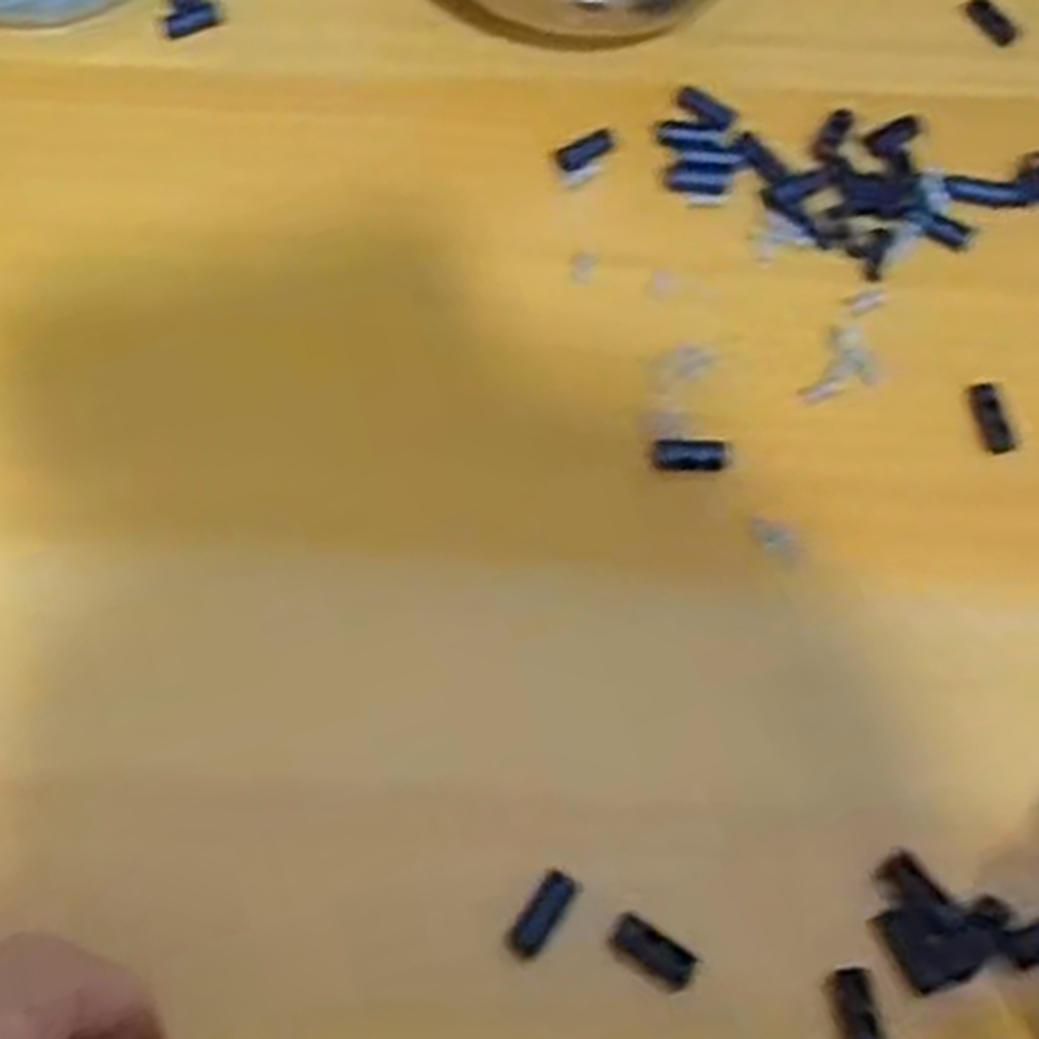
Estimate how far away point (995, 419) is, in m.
0.392
